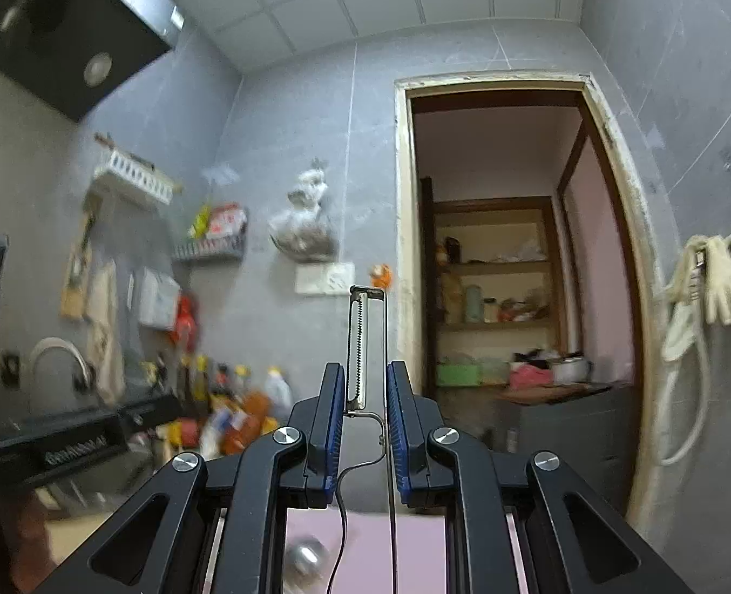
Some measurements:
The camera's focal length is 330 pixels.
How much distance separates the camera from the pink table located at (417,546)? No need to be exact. approx. 37 cm
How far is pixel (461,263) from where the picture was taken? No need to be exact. approx. 211 cm
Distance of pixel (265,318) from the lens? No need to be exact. approx. 95 cm
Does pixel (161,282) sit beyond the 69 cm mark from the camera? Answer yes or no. yes
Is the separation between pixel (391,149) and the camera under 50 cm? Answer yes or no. no
